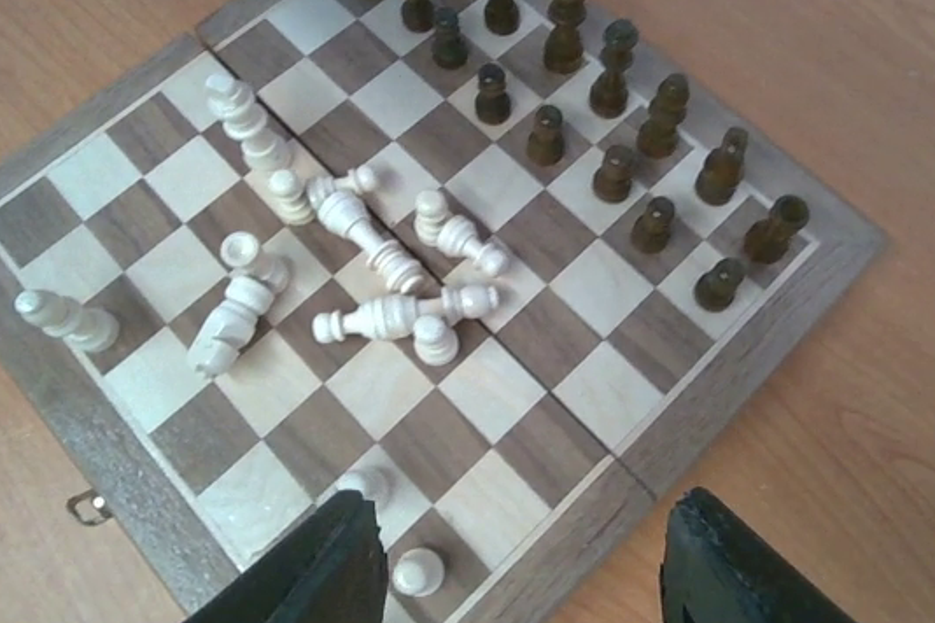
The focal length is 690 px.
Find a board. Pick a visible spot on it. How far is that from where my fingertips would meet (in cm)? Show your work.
Where the fingertips would meet: at (521, 527), depth: about 9.5 cm
Board: at (526, 452), depth: about 24.8 cm
Forward = object depth - fingertip depth = 24.8 - 9.5 = 15.3 cm
Right of the fingertips: about 0.3 cm
Down from the fingertips: about 2.7 cm
Straight-line distance = sqrt(forward^2 + right^2 + down^2) = sqrt(15.3^2 + 0.3^2 + 2.7^2) = 15.5 cm
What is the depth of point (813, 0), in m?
0.348
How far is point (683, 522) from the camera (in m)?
0.086
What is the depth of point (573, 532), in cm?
23.9
